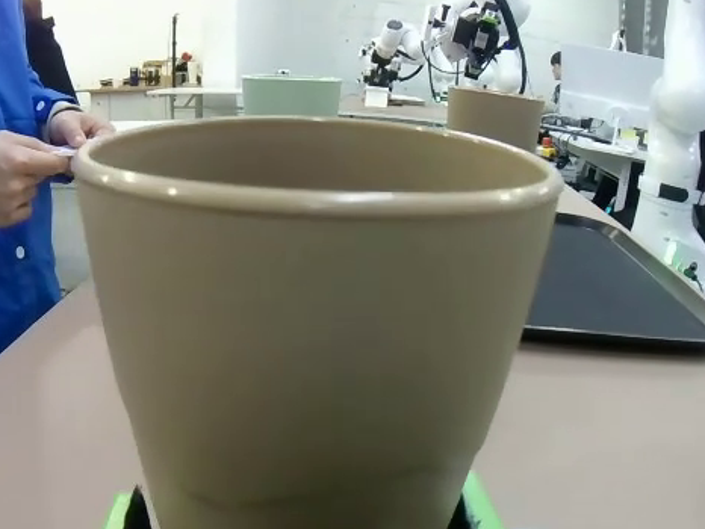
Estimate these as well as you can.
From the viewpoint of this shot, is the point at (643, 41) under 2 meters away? no
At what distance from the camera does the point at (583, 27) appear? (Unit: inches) about 168.1 inches
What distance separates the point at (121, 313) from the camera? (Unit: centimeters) about 7.0 centimeters
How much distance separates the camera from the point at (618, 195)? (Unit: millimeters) about 2260 millimeters
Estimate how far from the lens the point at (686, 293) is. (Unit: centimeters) about 45.8 centimeters
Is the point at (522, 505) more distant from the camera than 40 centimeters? no
